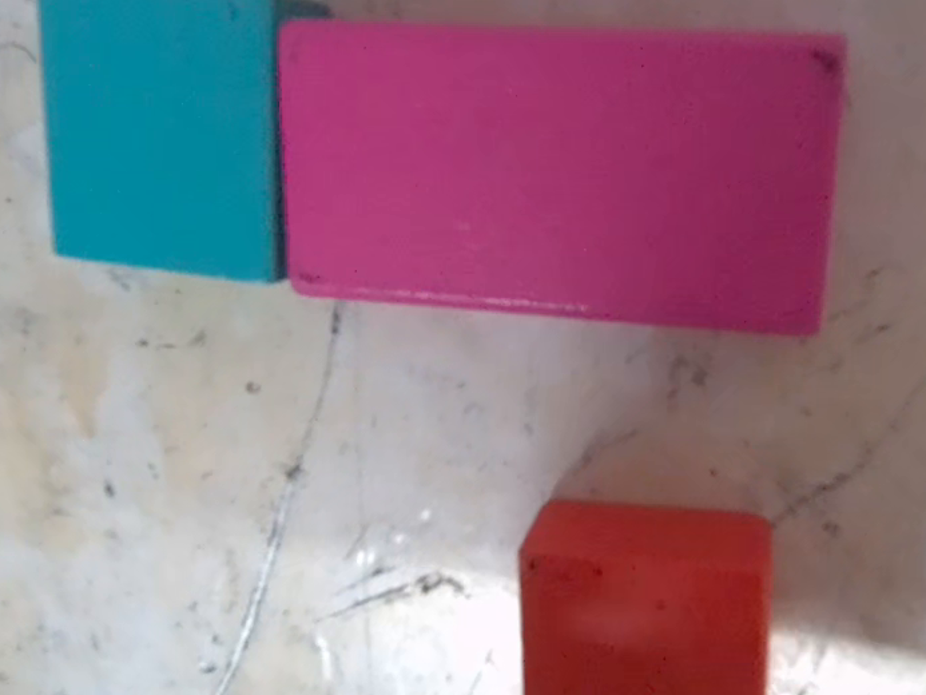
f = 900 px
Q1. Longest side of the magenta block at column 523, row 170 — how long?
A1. 61 mm.

